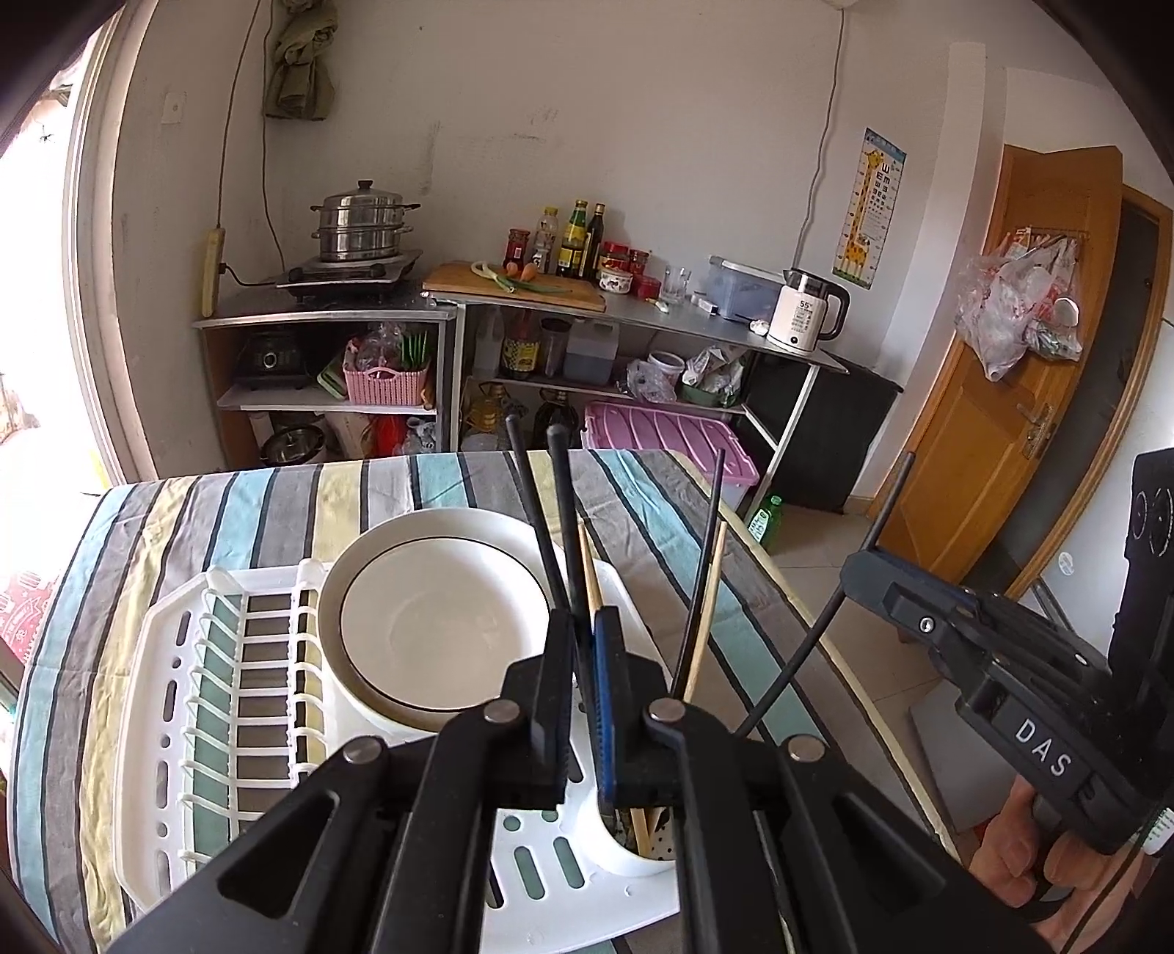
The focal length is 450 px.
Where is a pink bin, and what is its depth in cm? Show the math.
Position in the image: (613, 425)
Edges: (587, 406), (758, 477)
Size in the image = sqrt((758 - 587)^2 + (477 - 406)^2) = 185 px
True size ≈ 54.8 cm
Depth = focal length * true size / size in the image = 450 * 54.8 / 185 = 133.3 cm
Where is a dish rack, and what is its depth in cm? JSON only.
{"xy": [258, 713], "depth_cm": 19.6}
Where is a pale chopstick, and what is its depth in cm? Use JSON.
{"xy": [642, 829], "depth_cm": 15.0}
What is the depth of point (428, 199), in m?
1.02
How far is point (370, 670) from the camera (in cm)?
18.6
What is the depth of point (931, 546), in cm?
121.6
